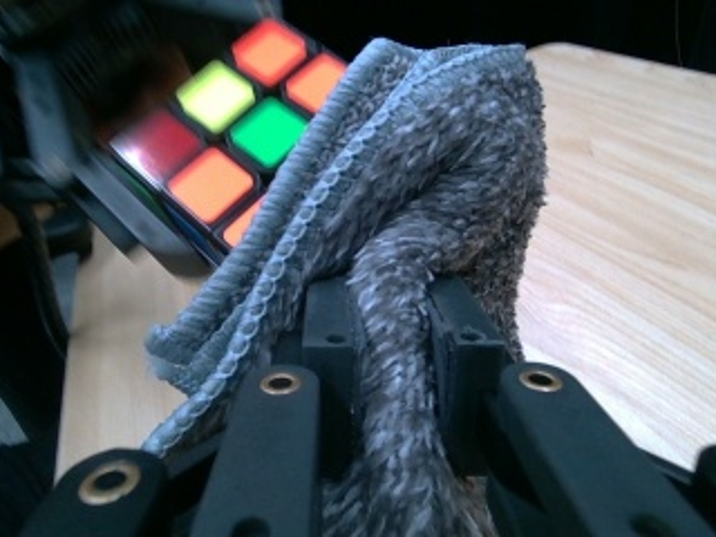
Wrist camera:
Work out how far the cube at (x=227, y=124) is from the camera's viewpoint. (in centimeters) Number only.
13.7
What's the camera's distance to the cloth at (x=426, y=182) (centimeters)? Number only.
9.7
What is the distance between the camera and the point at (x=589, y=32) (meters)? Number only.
1.235
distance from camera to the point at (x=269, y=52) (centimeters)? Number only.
14.7
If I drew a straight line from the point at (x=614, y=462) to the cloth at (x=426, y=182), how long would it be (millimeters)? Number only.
59
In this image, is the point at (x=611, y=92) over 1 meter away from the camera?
No.
